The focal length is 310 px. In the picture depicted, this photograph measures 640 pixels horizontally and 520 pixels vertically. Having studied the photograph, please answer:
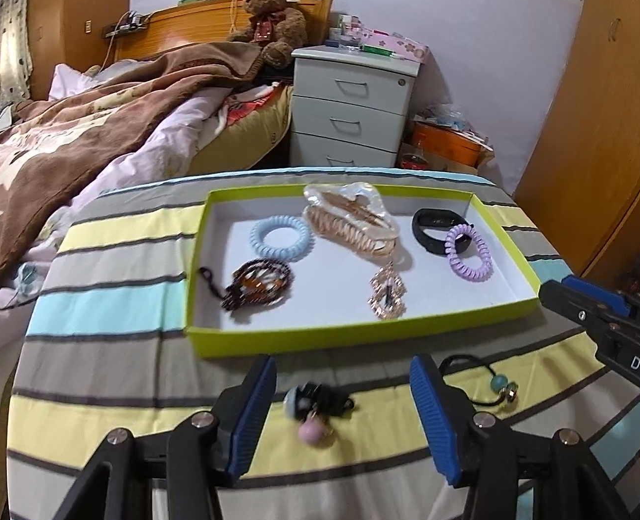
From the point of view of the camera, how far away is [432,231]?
0.973 ft

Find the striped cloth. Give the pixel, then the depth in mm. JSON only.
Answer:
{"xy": [147, 411], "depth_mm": 150}

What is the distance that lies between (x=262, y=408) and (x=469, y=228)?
247 mm

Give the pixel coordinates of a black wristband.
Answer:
(437, 229)

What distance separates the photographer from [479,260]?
0.897 feet

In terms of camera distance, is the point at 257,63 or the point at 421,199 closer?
the point at 421,199

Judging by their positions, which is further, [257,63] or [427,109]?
[427,109]

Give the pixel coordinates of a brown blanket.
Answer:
[73,139]

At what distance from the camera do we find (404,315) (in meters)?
0.218

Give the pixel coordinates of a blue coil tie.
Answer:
(280, 238)

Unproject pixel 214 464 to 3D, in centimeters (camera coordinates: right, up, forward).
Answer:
(-2.8, -5.1, 6.1)

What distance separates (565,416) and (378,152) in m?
0.960

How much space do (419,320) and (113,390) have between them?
21.0 cm

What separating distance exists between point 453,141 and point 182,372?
1216 millimetres

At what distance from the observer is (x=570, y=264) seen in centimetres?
65.9

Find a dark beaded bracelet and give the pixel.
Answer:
(257,290)

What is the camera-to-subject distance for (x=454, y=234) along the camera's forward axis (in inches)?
10.07

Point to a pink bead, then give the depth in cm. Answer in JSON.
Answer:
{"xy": [312, 433], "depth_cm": 14.6}

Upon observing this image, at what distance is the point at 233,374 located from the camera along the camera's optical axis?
0.178 m

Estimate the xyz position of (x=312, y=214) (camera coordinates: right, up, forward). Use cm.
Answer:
(-0.7, 3.9, 26.2)

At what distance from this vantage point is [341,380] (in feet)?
0.593

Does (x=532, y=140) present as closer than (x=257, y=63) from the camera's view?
No

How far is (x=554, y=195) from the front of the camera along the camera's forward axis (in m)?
0.838
